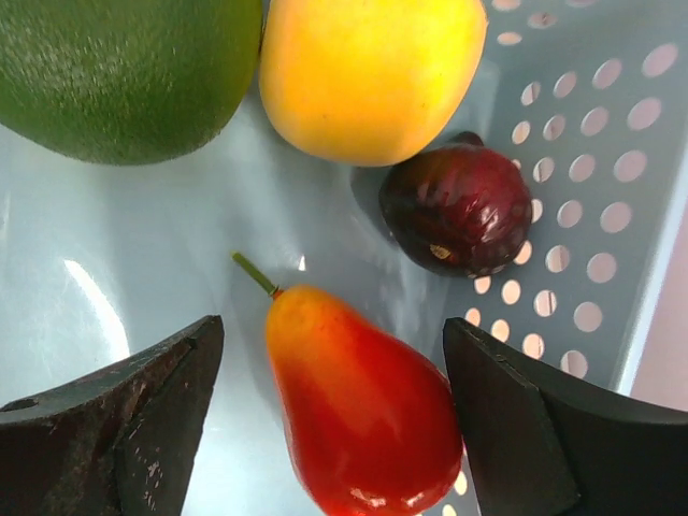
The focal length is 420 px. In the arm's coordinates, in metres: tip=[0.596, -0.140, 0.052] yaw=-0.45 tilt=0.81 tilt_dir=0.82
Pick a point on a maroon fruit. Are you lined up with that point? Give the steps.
Maroon fruit: pixel (457, 210)
Spot straight below the gripper: (333, 318)
Gap right in the picture ≈ 0.030 m
Gap up in the picture ≈ 0.038 m
Picture right, in the arm's axes = (cos(yaw), sin(yaw)) = (cos(-0.45), sin(-0.45)) = (0.900, -0.435)
Picture up, in the arm's axes = (-sin(yaw), cos(yaw)) = (0.435, 0.900)
Move = gap right × picture right + gap up × picture up = 0.030 × (0.900, -0.435) + 0.038 × (0.435, 0.900) = (0.044, 0.021) m
Target = tip + move = (0.596, -0.140) + (0.044, 0.021) = (0.640, -0.119) m
Distance to move = √(0.044² + 0.021²) = 0.049 m
Lined up (within 0.02 m)? 0.049 ≥ 0.02, so no
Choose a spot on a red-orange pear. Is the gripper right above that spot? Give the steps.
Red-orange pear: pixel (364, 410)
Spot straight below the gripper: (333, 318)
Gap right in the picture ≈ -0.005 m (measured parallel to the ground, though from here the point appears right of the landing spot)
Gap up in the picture ≈ -0.013 m
Picture right, in the arm's axes = (cos(yaw), sin(yaw)) = (cos(-0.45), sin(-0.45)) = (0.900, -0.435)
Picture up, in the arm's axes = (-sin(yaw), cos(yaw)) = (0.435, 0.900)
Move = gap right × picture right + gap up × picture up = -0.005 × (0.900, -0.435) + (-0.013) × (0.435, 0.900) = (-0.010, -0.010) m
Target = tip + move = (0.596, -0.140) + (-0.010, -0.010) = (0.586, -0.150) m
Distance to move = √((-0.010)² + (-0.010)²) = 0.014 m
Lined up (within 0.02 m)? 0.014 < 0.02, so yes
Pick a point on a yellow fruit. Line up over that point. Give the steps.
Yellow fruit: pixel (372, 70)
Spot straight below the gripper: (333, 318)
Gap right in the picture ≈ -0.003 m
Gap up in the picture ≈ 0.071 m
Picture right, in the arm's axes = (cos(yaw), sin(yaw)) = (cos(-0.45), sin(-0.45)) = (0.900, -0.435)
Picture up, in the arm's axes = (-sin(yaw), cos(yaw)) = (0.435, 0.900)
Move = gap right × picture right + gap up × picture up = -0.003 × (0.900, -0.435) + 0.071 × (0.435, 0.900) = (0.028, 0.065) m
Target = tip + move = (0.596, -0.140) + (0.028, 0.065) = (0.624, -0.075) m
Distance to move = √(0.028² + 0.065²) = 0.071 m
Already lined up (within 0.02 m)? 0.071 ≥ 0.02, so no
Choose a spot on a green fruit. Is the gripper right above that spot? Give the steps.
Green fruit: pixel (129, 74)
Spot straight below the gripper: (333, 318)
Gap right in the picture ≈ -0.057 m
Gap up in the picture ≈ 0.066 m
Picture right, in the arm's axes = (cos(yaw), sin(yaw)) = (cos(-0.45), sin(-0.45)) = (0.900, -0.435)
Picture up, in the arm's axes = (-sin(yaw), cos(yaw)) = (0.435, 0.900)
Move = gap right × picture right + gap up × picture up = -0.057 × (0.900, -0.435) + 0.066 × (0.435, 0.900) = (-0.023, 0.084) m
Target = tip + move = (0.596, -0.140) + (-0.023, 0.084) = (0.573, -0.056) m
Distance to move = √((-0.023)² + 0.084²) = 0.087 m
Lined up (within 0.02 m)? 0.087 ≥ 0.02, so no
